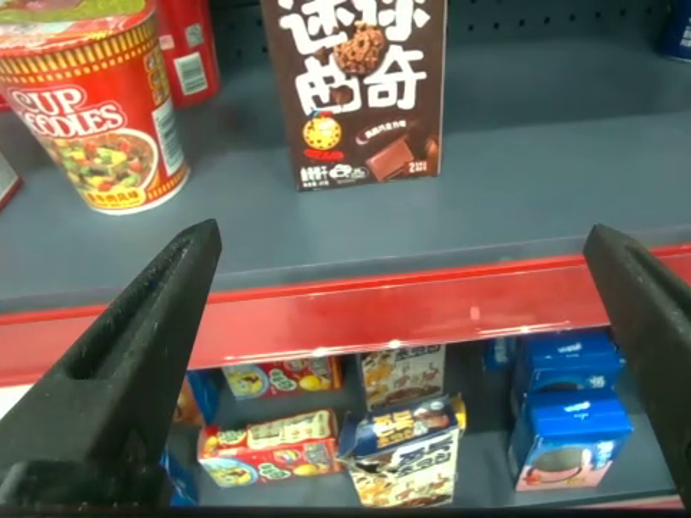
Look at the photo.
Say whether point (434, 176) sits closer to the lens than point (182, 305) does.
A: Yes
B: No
B: No
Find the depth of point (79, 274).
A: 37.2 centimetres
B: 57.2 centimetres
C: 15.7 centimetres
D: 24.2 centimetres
D: 24.2 centimetres
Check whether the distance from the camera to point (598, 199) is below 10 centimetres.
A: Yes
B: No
B: No
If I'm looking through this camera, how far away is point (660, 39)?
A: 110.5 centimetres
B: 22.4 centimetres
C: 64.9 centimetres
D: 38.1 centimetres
D: 38.1 centimetres
